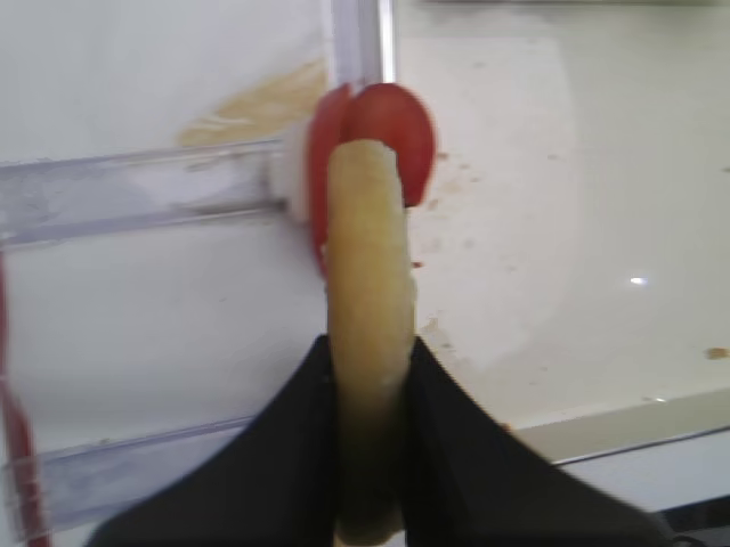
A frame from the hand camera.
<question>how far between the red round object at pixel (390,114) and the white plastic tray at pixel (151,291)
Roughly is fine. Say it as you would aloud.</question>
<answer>Fourteen centimetres</answer>
